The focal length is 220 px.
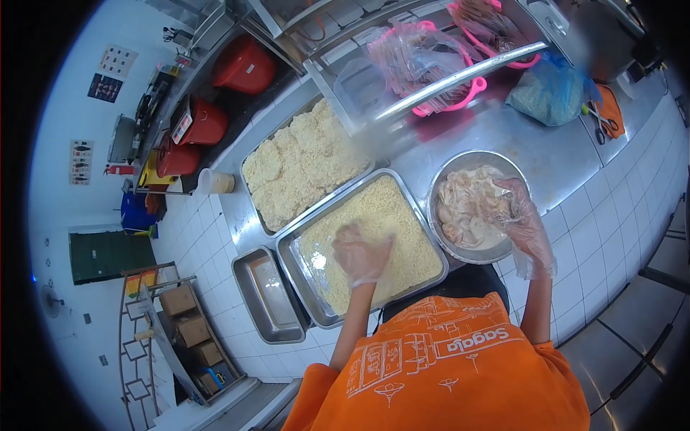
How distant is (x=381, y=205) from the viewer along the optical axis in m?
0.53

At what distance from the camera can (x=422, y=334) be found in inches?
9.74

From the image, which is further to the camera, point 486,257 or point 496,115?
point 496,115

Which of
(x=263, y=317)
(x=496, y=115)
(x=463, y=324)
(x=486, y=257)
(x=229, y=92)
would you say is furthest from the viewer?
(x=229, y=92)

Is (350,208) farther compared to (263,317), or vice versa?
(263,317)

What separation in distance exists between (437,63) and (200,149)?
216.0 cm

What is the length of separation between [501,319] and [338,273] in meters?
0.42

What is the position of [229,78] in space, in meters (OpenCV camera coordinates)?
(-1.011, -1.004, 1.166)

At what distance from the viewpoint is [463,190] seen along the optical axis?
442mm

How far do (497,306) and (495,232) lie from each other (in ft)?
0.74

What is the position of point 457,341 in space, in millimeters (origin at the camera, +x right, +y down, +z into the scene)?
(109, 153, 215)

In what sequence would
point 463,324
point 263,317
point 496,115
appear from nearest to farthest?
point 463,324, point 496,115, point 263,317

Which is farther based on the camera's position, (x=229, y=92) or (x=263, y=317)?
(x=229, y=92)

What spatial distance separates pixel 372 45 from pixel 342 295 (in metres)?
0.65

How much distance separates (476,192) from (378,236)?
242mm

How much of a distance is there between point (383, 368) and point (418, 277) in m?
0.30

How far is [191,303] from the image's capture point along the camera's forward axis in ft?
5.80

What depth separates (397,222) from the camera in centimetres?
50.4

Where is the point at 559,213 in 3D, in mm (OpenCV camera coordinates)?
(1224, -4, 988)

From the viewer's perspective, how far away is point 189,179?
1.96 metres

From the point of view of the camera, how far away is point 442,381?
6.64 inches

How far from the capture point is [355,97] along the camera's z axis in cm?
50.4

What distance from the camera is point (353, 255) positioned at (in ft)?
1.42
